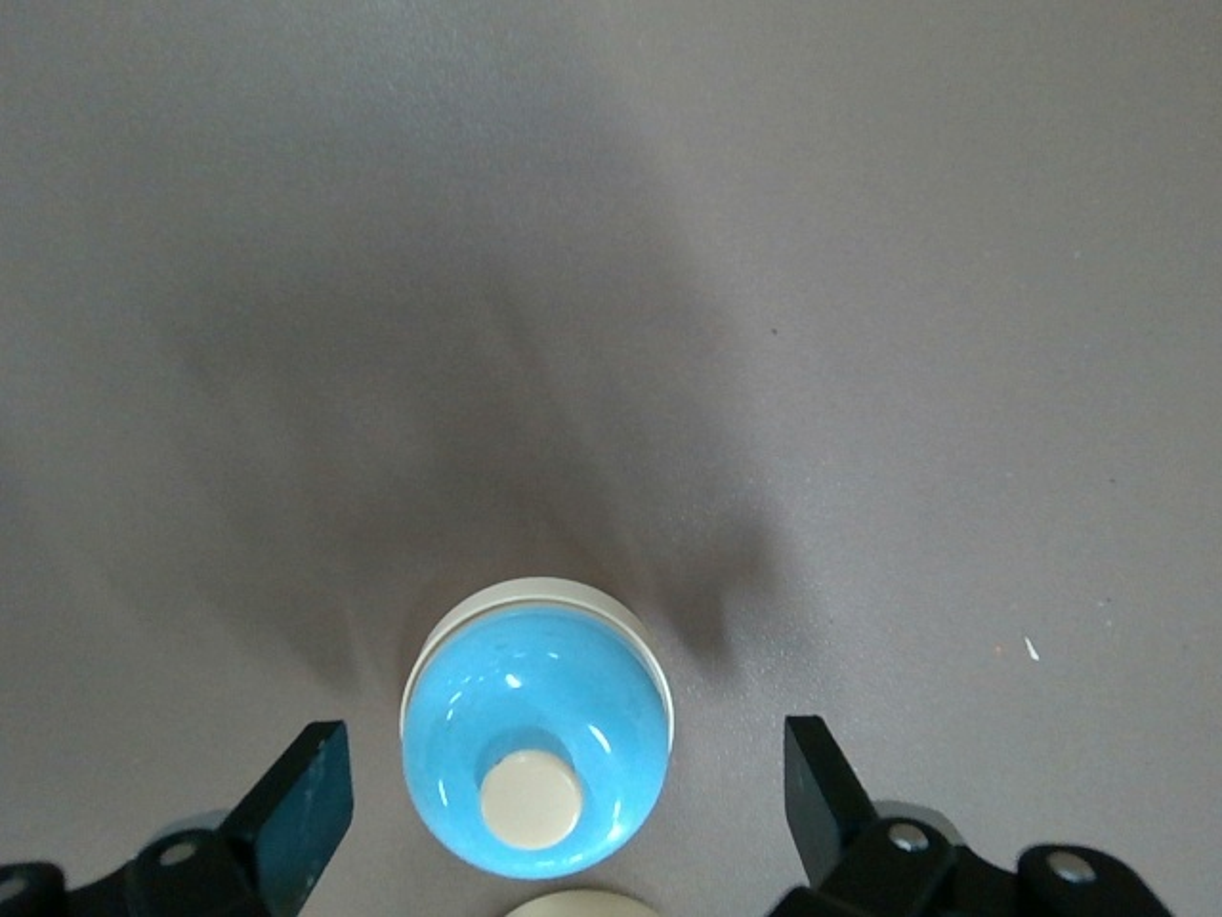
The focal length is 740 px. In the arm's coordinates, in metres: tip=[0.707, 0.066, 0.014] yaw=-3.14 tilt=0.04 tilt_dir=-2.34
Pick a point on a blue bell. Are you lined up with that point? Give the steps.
Blue bell: at (537, 726)
Going straight down, the gripper lands at: (566, 730)
Error right in the picture ~ -0.005 m
Error up in the picture ~ 0.010 m
Picture right, in the arm's axes = (cos(yaw), sin(yaw)) = (cos(-3.14), sin(-3.14)) = (-1.000, -0.002)
Picture up, in the arm's axes = (-sin(yaw), cos(yaw)) = (0.002, -1.000)
Move = error right * picture right + error up * picture up = -0.005 * (-1.000, -0.002) + 0.010 * (0.002, -1.000) = (0.005, -0.010) m
Target = tip + move = (0.707, 0.066) + (0.005, -0.010) = (0.712, 0.056) m
Length of the move = sqrt(0.005**2 + (-0.010)**2) = 0.011 m
Lined up (within 0.02 m)? 0.011 < 0.02, so yes
